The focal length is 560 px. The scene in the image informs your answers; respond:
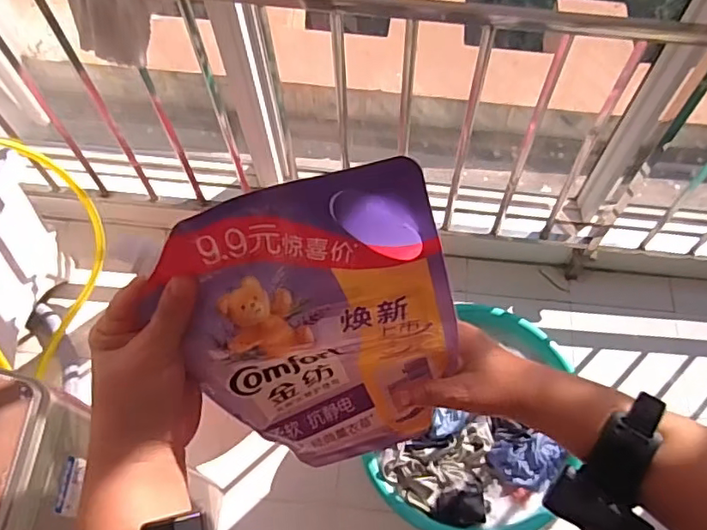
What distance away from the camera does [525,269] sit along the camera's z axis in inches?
62.98

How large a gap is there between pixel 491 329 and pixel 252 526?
0.728 m

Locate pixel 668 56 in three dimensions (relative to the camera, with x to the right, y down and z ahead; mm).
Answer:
(614, -407, 1054)

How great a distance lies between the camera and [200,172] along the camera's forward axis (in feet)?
4.944

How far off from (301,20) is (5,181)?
1.209m

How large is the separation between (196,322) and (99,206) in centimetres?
133.6

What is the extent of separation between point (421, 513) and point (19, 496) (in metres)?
0.796

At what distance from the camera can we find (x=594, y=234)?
56.57 inches

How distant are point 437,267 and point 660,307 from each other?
148.0cm

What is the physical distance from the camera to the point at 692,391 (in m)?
1.441

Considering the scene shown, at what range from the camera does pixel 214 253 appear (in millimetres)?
335

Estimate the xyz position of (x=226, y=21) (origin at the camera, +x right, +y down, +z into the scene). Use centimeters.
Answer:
(-24.0, -46.5, 109.8)

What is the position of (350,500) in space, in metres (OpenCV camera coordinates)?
(-0.006, 0.563, 1.349)

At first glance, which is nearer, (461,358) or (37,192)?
(461,358)

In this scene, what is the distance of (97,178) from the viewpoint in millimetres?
1502

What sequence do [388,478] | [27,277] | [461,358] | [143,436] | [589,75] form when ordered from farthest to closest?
[589,75]
[27,277]
[388,478]
[461,358]
[143,436]

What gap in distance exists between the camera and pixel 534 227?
1444mm

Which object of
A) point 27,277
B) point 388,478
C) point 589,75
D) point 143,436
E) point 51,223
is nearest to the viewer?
point 143,436

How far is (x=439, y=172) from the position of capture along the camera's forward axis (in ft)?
5.907

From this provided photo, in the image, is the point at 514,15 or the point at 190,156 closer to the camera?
the point at 190,156

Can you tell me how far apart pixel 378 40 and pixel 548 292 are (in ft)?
3.127

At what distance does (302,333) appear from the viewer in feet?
1.167

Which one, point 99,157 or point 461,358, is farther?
point 99,157
